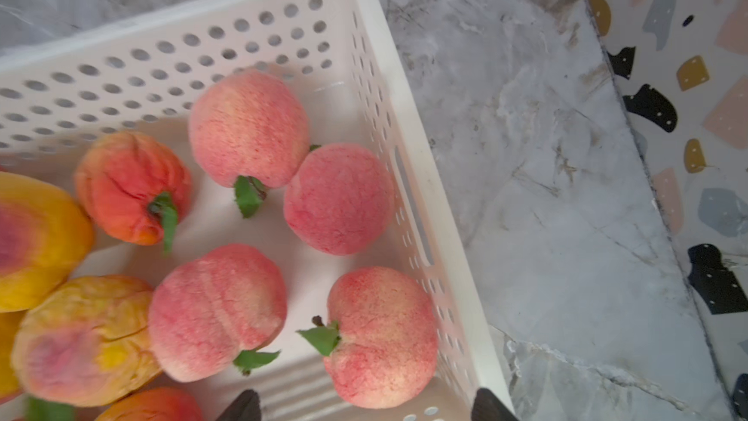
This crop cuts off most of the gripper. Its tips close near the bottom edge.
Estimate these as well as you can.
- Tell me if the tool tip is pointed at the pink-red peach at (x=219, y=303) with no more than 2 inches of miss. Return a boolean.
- false
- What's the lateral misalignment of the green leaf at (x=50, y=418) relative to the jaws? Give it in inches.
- 7.2 inches to the left
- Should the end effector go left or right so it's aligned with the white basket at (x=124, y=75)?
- left
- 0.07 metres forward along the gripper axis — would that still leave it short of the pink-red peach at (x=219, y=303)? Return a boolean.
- false
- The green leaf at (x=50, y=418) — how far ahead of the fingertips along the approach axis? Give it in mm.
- approximately 43 millimetres
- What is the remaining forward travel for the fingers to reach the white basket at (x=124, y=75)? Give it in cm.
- approximately 12.7 centimetres
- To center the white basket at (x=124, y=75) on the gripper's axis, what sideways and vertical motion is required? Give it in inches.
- 5.6 inches to the left and 3.6 inches up
